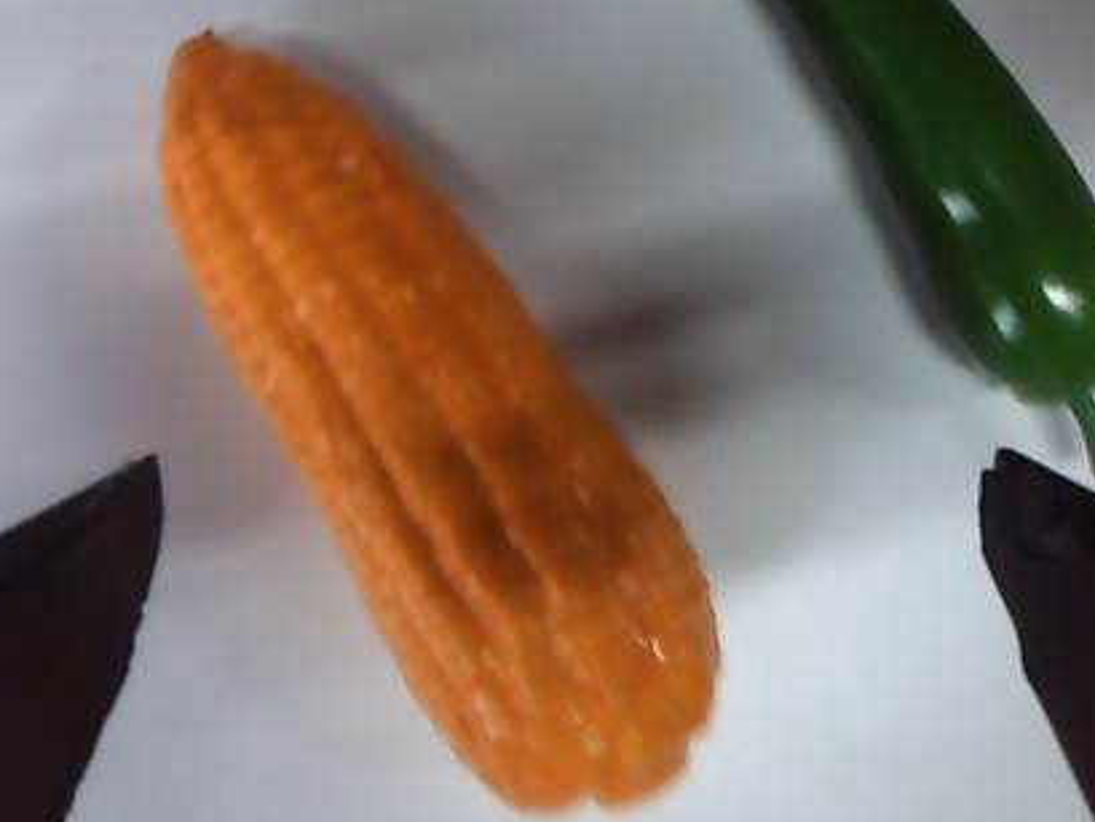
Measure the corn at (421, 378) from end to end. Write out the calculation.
Actual size ~ 12.5 cm
Endpoints: (243, 50), (646, 793)
Size in pixels = sqrt((646 - 243)**2 + (793 - 50)**2) = 845 px
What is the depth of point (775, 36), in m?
0.238
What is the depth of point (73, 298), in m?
0.226
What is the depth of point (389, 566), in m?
0.167
